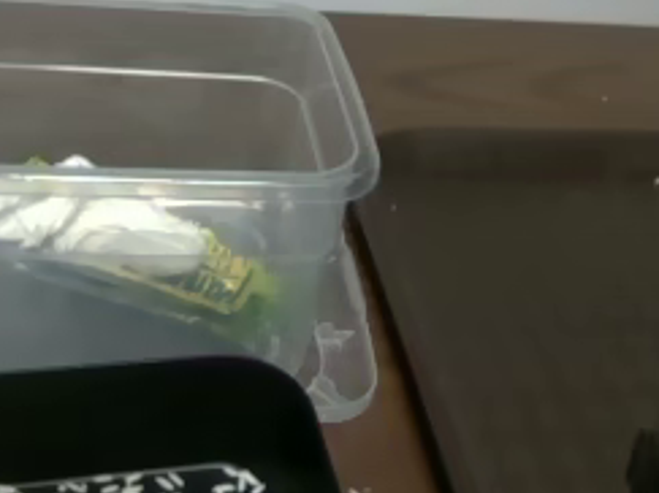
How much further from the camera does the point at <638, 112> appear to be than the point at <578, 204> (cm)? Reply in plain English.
Along the viewing axis, the point at <638, 112> lies beyond the point at <578, 204> by 9.6 centimeters.
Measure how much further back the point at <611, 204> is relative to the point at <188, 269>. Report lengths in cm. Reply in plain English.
From the camera, the point at <611, 204> is more distant than the point at <188, 269> by 17.7 centimeters.
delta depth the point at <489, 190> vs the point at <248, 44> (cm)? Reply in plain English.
From the camera, the point at <489, 190> is more distant than the point at <248, 44> by 8.9 centimeters.
